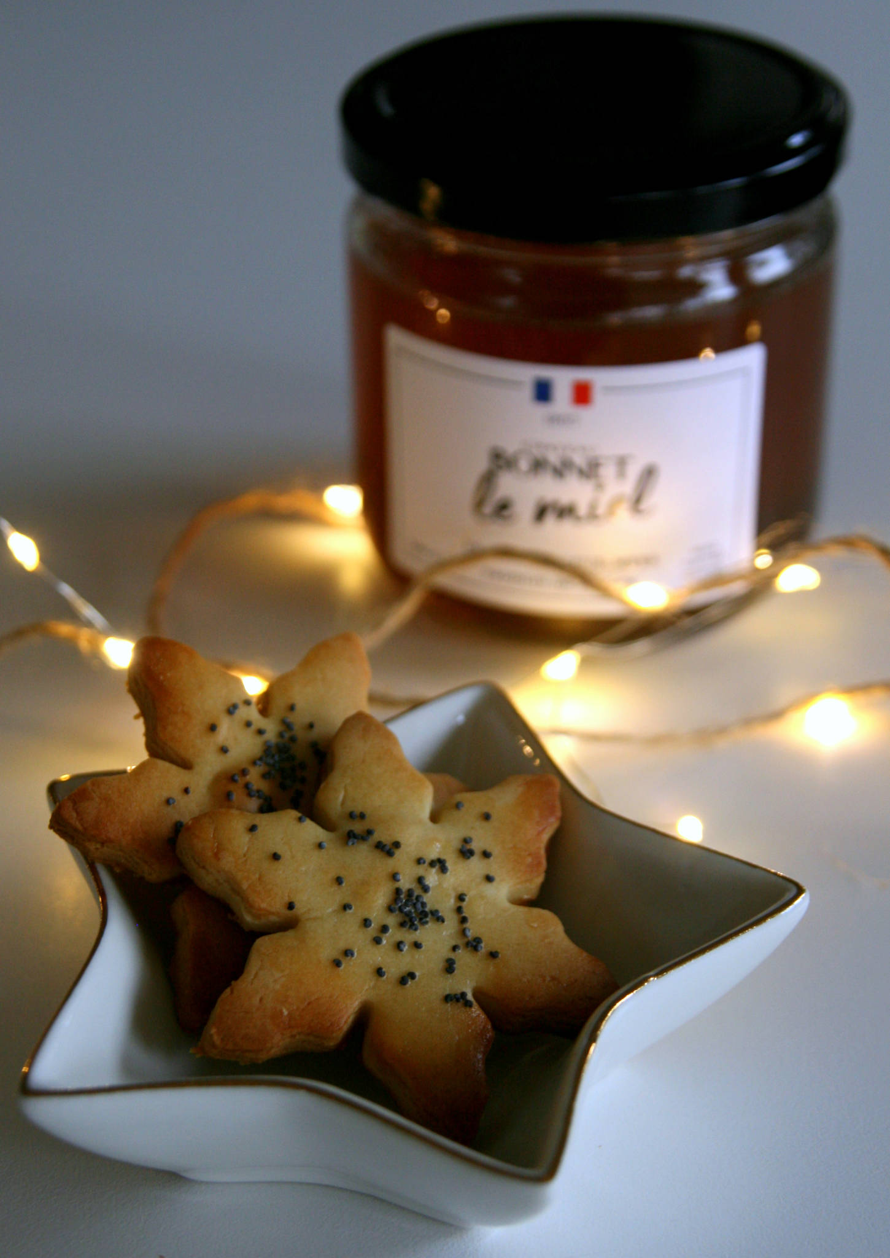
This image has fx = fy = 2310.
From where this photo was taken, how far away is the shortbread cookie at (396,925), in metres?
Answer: Looks like 0.351 metres.
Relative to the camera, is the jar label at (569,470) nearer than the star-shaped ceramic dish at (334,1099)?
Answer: no
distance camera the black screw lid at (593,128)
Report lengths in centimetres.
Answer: It's about 42.4 centimetres away.
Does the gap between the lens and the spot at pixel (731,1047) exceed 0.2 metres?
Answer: yes
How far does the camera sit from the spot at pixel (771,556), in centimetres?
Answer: The depth is 46.6 centimetres.
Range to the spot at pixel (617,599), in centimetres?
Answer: Approximately 45.1 centimetres.
